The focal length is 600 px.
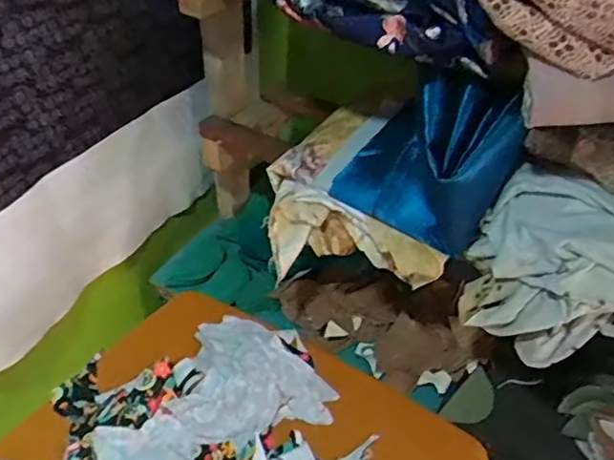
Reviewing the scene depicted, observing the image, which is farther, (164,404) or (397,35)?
(164,404)

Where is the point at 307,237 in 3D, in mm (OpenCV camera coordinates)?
(1, 9, 778)

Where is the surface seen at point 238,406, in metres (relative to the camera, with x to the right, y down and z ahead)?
(-0.082, 0.210, 0.720)

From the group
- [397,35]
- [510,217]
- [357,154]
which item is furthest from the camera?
[357,154]

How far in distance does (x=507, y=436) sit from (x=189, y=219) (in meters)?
0.653

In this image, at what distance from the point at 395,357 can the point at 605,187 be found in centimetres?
39.4

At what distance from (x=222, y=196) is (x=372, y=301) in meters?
0.334

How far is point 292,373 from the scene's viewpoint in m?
0.751

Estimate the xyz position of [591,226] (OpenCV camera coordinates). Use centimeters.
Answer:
(29.8, -0.4, 63.0)

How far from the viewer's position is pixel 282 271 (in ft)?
2.514

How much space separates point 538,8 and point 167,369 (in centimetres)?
55.9

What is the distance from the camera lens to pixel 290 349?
2.568ft

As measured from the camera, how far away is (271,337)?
78.7cm

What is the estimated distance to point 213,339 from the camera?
800 mm

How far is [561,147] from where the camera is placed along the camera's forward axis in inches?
26.00

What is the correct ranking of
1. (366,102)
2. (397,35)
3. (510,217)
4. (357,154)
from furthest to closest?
(366,102) → (357,154) → (510,217) → (397,35)

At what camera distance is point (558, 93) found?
1.817ft

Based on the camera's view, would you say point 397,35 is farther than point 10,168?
No

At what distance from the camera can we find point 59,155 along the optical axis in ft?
2.679

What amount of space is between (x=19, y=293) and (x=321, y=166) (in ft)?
1.515

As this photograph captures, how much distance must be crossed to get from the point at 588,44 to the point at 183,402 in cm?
56.5

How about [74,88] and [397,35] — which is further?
[74,88]

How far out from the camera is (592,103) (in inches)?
21.43
